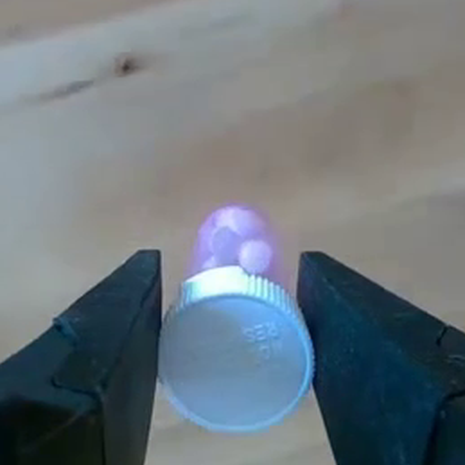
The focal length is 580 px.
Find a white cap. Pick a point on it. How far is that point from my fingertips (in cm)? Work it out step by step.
Where the fingertips would meet: pixel (240, 280), depth ≈ 11.0 cm
White cap: pixel (237, 354), depth ≈ 9.1 cm
Forward = object depth − fingertip depth = 9.1 − 11.0 = -1.9 cm
Right of the fingertips ≈ -0.2 cm
Down from the fingertips ≈ 0.8 cm
Straight-line distance = √(forward² + right² + down²) = √((-1.9)² + (-0.2)² + 0.8²) = 2.1 cm
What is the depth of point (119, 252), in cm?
21.4
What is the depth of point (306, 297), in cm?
10.1
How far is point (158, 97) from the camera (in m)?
0.208
